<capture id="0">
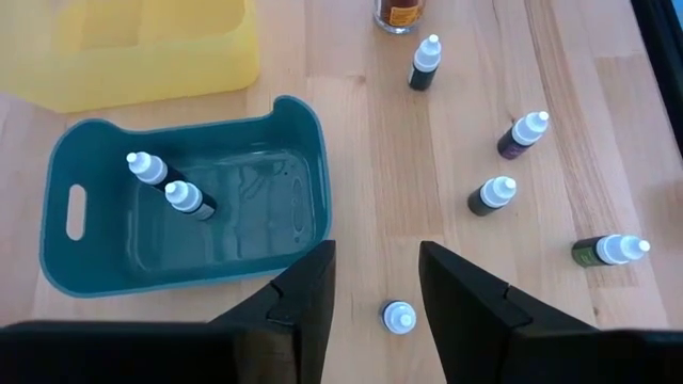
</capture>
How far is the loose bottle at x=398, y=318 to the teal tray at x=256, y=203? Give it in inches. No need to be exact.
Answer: approx. 5 inches
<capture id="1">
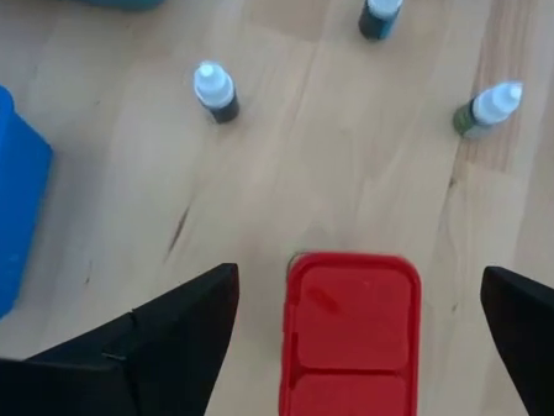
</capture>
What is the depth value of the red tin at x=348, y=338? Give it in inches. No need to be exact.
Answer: approx. 5 inches
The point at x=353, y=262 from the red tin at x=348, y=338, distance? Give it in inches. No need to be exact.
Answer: approx. 1 inch
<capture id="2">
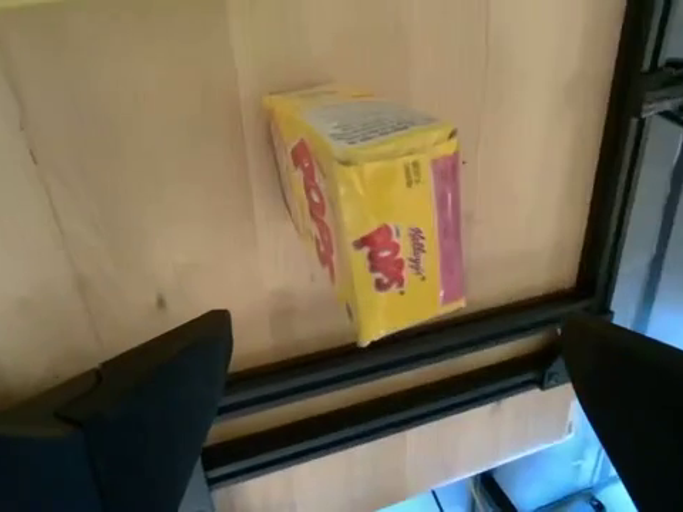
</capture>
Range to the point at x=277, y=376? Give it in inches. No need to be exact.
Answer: approx. 11 inches
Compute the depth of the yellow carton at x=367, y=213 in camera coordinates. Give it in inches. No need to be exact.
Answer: approx. 6 inches
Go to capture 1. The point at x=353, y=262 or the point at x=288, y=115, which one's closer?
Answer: the point at x=353, y=262
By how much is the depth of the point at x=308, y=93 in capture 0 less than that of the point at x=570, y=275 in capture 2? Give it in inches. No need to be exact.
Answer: 3 inches
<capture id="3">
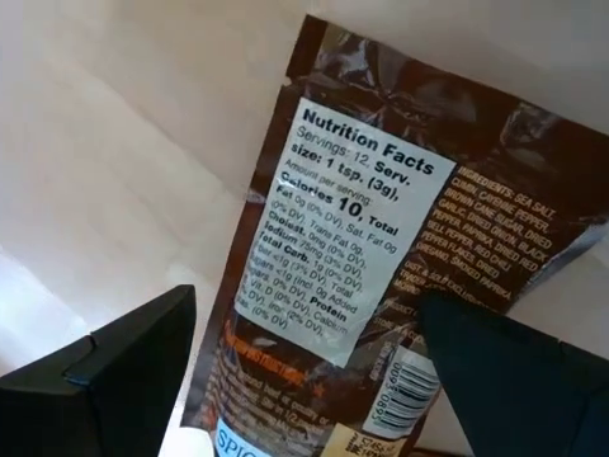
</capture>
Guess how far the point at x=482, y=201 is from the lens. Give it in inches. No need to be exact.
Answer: approx. 4 inches
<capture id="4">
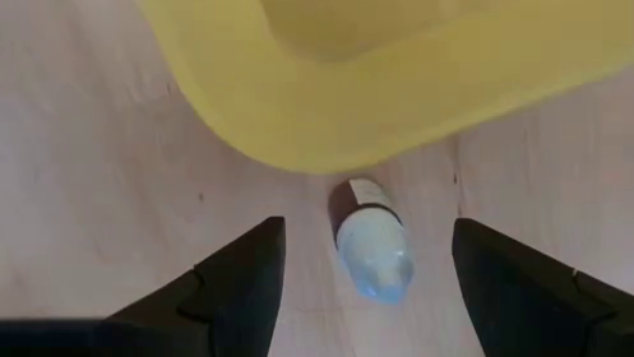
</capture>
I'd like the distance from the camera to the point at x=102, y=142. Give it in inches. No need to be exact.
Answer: approx. 5 inches
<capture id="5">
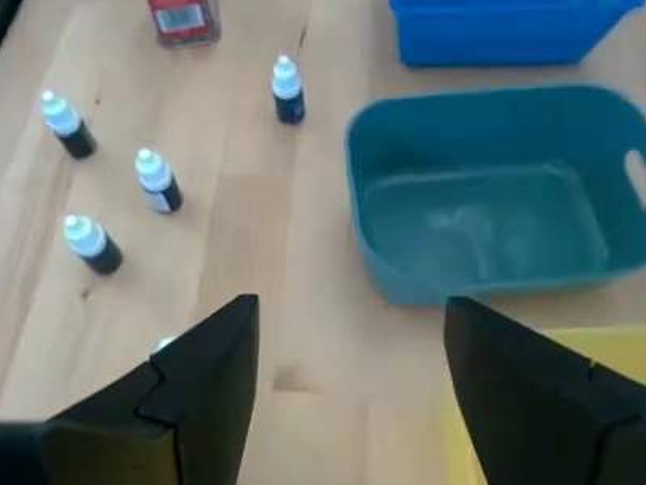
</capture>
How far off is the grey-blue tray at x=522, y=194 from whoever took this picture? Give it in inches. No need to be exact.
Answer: approx. 12 inches
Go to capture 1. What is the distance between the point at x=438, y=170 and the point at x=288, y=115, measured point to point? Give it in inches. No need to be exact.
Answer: approx. 4 inches
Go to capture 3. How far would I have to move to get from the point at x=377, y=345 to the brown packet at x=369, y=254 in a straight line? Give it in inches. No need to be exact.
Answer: approx. 1 inch
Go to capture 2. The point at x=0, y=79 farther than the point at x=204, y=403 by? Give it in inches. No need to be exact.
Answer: approx. 4 inches
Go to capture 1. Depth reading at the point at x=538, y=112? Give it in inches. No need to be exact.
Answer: approx. 9 inches
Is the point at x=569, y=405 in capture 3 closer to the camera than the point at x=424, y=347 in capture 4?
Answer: yep
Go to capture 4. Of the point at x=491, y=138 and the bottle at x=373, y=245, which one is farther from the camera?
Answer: the point at x=491, y=138
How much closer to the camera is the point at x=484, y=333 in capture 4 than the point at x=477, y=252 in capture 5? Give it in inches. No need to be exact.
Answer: 8 inches
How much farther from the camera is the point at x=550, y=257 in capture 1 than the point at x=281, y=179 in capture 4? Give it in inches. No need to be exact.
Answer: 3 inches
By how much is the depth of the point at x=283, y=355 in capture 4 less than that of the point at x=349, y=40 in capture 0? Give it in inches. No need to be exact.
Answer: 5 inches
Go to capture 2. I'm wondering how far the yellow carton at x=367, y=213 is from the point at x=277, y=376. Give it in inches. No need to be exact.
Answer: approx. 7 inches
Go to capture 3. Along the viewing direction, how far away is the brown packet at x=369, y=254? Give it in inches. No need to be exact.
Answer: approx. 4 inches
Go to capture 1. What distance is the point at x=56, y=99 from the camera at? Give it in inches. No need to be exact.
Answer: approx. 9 inches
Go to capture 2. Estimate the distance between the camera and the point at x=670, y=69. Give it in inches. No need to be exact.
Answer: approx. 11 inches
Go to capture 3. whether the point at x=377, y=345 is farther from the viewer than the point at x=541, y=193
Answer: yep
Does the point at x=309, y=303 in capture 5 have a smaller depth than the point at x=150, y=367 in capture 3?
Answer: nope
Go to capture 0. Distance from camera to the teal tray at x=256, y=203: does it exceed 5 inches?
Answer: yep
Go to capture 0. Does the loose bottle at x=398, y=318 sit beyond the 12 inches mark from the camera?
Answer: nope
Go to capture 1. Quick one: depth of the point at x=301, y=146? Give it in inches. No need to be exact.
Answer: approx. 9 inches
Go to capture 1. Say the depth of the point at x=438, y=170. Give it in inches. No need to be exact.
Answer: approx. 9 inches
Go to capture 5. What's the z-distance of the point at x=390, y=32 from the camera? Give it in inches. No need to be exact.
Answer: approx. 15 inches
